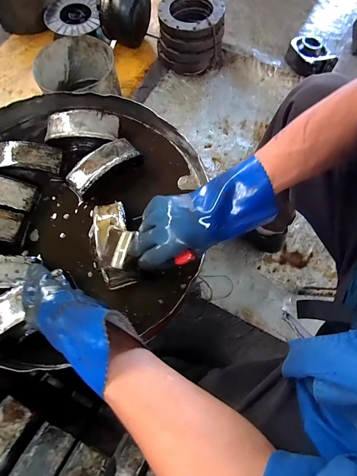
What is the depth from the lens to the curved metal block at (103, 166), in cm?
57.2
